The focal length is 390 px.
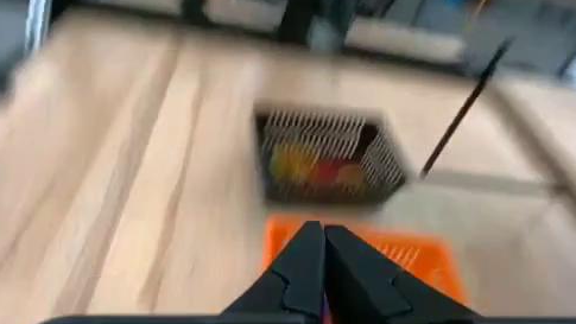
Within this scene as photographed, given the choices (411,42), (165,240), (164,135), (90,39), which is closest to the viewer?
(165,240)

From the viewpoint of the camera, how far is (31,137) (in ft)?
1.275

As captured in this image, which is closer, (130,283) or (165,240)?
(130,283)

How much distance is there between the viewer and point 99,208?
343mm

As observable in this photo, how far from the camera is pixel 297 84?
580mm

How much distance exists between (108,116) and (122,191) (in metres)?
0.120

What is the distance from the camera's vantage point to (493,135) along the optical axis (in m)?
0.590

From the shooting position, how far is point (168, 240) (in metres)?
0.333

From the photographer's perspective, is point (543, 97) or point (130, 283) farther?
point (543, 97)

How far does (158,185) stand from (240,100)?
0.188 metres

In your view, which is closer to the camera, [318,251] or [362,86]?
[318,251]

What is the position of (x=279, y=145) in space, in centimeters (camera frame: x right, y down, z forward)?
(-1.0, -1.9, 43.6)

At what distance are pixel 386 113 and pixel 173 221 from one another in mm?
360

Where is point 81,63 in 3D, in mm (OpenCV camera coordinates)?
(-275, -131, 507)

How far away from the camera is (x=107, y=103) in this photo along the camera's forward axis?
1.495 ft

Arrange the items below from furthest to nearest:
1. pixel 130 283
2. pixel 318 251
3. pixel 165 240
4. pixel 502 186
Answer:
pixel 502 186, pixel 165 240, pixel 130 283, pixel 318 251

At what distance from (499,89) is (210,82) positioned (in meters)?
0.528

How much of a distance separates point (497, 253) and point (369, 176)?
15.6 cm

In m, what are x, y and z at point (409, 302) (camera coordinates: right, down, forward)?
(0.019, 0.023, 0.061)

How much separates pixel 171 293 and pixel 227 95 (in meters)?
0.297

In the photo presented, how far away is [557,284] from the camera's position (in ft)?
1.282

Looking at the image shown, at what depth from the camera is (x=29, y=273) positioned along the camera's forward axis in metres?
0.285

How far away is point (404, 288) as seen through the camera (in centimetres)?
6.6
